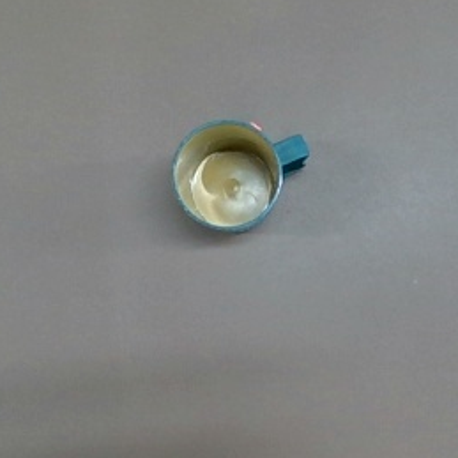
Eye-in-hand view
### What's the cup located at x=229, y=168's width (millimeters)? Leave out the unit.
92

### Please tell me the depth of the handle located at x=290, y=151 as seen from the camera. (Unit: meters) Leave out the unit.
0.553

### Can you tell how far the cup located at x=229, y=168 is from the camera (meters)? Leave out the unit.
0.601

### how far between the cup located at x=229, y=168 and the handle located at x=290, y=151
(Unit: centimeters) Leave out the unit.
7.2

